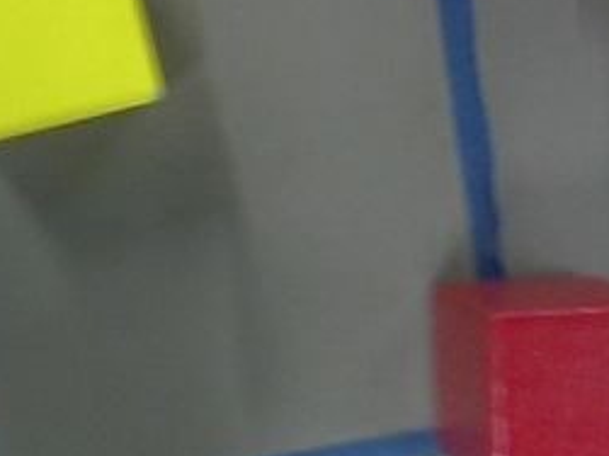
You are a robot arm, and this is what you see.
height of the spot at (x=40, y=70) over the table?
5.0 cm.
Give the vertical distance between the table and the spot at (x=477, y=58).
0.0 cm.
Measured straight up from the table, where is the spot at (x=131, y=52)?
5.0 cm.
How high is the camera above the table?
33.4 cm.
